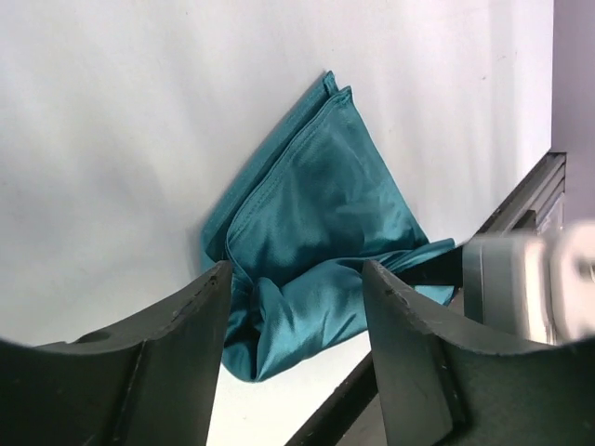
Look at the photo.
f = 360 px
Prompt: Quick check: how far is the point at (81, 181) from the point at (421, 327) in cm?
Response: 13.3

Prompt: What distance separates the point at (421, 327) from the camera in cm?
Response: 8.1

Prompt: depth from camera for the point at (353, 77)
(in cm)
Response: 24.3

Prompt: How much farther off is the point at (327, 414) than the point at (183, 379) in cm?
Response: 18.6

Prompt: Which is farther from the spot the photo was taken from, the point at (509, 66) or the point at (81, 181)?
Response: point at (509, 66)

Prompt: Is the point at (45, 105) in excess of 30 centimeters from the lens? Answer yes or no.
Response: no

